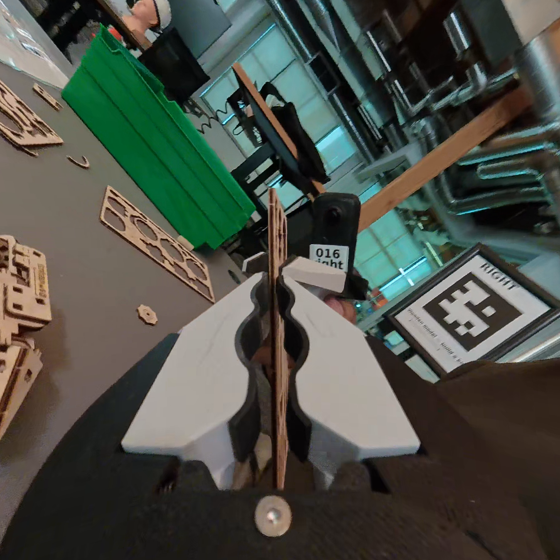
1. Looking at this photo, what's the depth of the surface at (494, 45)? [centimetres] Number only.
228
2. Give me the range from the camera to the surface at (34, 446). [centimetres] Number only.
13
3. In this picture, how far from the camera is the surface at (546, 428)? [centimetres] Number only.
23
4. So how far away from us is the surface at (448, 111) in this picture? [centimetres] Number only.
380
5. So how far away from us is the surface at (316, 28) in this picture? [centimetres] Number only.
492
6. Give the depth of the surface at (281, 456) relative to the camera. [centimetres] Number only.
15
